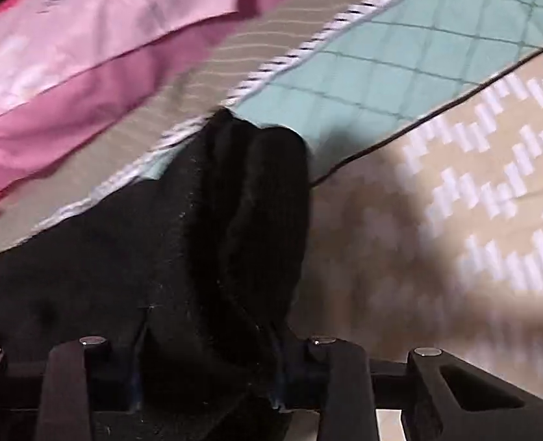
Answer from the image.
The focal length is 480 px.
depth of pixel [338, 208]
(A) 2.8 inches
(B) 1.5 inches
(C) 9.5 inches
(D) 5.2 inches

C

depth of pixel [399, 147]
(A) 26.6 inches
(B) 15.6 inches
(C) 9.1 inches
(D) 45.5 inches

C

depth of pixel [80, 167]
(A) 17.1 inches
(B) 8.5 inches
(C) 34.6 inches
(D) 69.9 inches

A

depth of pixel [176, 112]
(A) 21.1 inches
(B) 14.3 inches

B

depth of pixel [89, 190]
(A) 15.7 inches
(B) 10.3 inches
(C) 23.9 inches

A

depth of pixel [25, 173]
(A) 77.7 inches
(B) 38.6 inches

B

